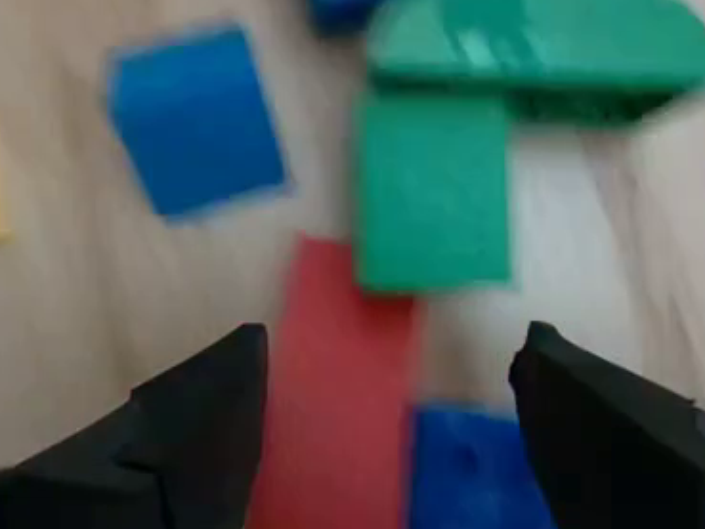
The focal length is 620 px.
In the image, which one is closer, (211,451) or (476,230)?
(211,451)

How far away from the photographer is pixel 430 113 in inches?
4.57

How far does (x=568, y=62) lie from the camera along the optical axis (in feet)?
0.363

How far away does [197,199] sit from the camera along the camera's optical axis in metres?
0.132

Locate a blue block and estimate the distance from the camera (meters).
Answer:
[195, 119], 0.125 meters

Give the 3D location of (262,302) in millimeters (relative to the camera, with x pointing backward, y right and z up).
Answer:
(-132, -19, -8)

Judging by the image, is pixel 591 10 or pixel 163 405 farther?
pixel 591 10

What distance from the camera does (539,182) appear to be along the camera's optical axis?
137 mm

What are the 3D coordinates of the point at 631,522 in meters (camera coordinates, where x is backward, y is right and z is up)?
(-0.074, 0.033, -0.030)

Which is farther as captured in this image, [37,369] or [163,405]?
[37,369]

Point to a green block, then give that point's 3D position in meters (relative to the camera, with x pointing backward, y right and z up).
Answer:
[432,190], at (-0.115, 0.015, 0.014)

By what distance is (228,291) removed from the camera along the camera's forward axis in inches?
5.22

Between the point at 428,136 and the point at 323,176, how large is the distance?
0.029m

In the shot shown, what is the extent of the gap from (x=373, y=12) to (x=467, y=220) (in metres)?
0.051

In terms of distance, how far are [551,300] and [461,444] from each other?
0.125 ft

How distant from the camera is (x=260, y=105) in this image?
0.125 m

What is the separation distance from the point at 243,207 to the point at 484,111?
0.178ft

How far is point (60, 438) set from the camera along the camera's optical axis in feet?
0.424

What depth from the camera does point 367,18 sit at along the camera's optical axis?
13.3cm

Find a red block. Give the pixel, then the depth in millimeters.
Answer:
(341,394), 113 millimeters
